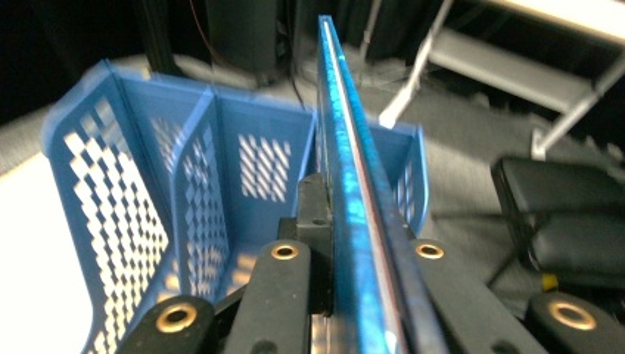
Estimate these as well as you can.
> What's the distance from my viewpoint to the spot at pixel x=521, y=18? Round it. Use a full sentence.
The spot at pixel x=521, y=18 has a depth from the camera of 1.52 m.
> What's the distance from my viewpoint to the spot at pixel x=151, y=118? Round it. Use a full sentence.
The spot at pixel x=151, y=118 has a depth from the camera of 0.28 m.
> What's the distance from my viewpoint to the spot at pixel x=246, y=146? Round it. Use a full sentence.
The spot at pixel x=246, y=146 has a depth from the camera of 0.30 m.
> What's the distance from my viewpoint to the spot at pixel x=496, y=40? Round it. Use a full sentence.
The spot at pixel x=496, y=40 has a depth from the camera of 1.63 m.
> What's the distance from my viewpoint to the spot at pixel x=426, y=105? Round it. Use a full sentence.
The spot at pixel x=426, y=105 has a depth from the camera of 1.82 m.
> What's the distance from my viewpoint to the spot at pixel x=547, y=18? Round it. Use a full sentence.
The spot at pixel x=547, y=18 has a depth from the camera of 1.00 m.
